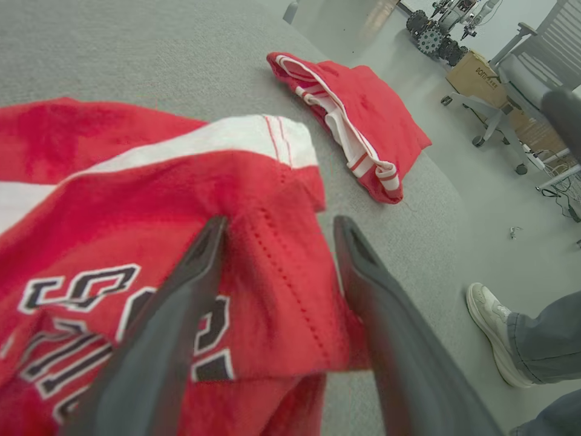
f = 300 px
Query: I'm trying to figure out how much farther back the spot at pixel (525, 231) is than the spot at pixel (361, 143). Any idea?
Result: Approximately 121.4 cm
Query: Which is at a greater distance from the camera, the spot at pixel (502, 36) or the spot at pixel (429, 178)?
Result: The spot at pixel (502, 36)
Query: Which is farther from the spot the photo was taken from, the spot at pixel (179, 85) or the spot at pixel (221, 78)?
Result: The spot at pixel (221, 78)
